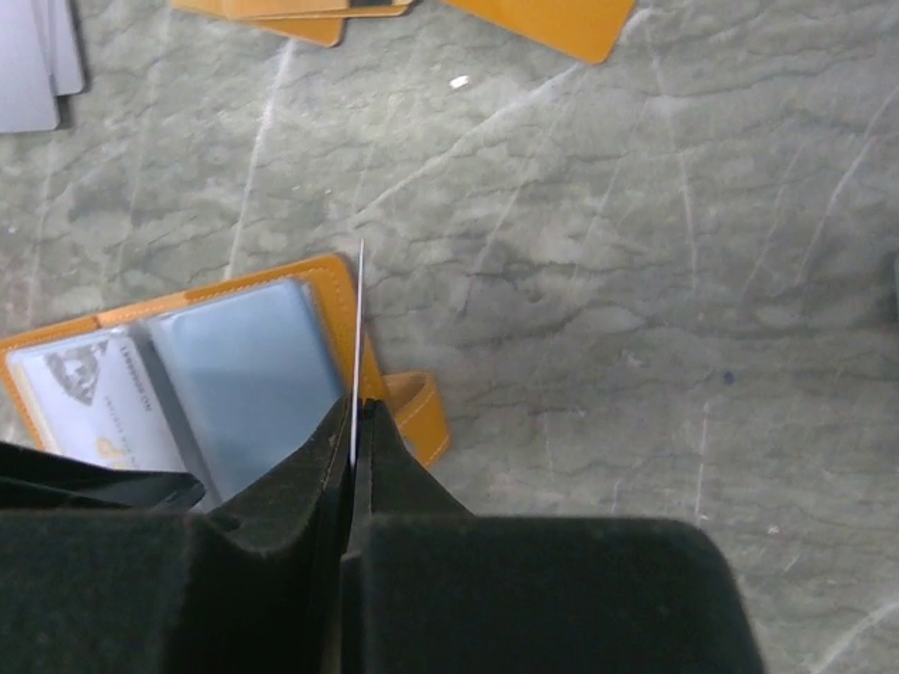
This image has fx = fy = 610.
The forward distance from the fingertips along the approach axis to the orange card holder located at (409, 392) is 0.027 m.
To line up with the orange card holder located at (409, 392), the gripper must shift right.
